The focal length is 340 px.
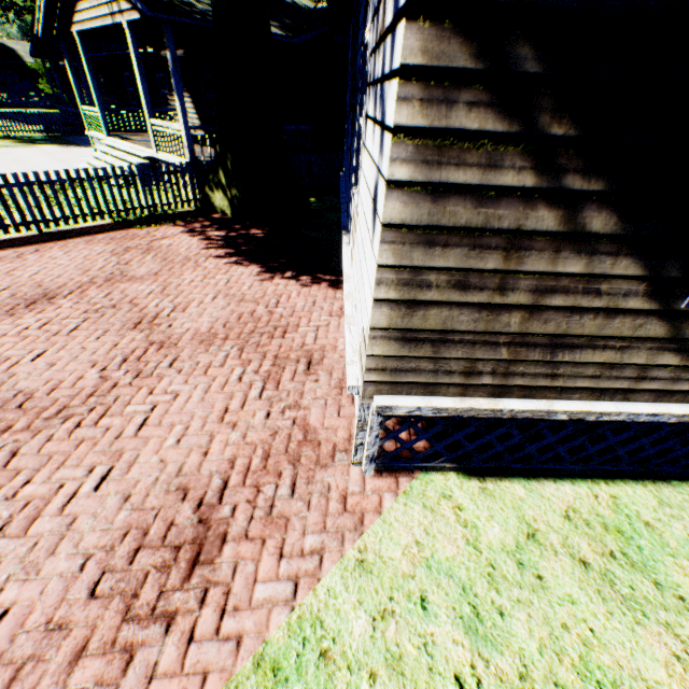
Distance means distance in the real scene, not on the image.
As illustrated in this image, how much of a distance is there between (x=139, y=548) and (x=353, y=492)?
1.79 m

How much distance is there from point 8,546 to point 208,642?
181 centimetres

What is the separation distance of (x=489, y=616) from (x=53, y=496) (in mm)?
3693

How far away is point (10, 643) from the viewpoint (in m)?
2.22

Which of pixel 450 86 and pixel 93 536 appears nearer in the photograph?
pixel 450 86

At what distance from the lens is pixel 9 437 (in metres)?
3.49

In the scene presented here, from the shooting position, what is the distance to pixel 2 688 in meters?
2.05

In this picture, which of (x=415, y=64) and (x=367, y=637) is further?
(x=367, y=637)

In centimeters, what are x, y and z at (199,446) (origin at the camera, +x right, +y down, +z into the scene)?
(-148, 104, 353)

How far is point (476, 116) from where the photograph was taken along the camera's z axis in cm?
168

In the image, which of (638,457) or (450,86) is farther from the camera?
(638,457)

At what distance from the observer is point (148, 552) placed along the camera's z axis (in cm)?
270

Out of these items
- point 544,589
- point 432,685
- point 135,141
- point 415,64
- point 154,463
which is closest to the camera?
point 415,64

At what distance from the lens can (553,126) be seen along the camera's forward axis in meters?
1.71

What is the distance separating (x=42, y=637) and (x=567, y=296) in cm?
410

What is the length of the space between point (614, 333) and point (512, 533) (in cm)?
186

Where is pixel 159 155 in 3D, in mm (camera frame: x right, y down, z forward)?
(-6301, -6448, 11758)

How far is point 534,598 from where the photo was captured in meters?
2.61

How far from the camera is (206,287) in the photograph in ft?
20.9

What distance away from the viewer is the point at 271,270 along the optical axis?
715 cm

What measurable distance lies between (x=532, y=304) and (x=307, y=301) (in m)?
4.32

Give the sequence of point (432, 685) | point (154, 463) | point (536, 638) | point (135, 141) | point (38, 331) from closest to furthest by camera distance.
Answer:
1. point (432, 685)
2. point (536, 638)
3. point (154, 463)
4. point (38, 331)
5. point (135, 141)

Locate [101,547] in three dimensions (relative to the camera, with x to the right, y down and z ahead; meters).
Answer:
(-1.91, 1.60, 2.71)
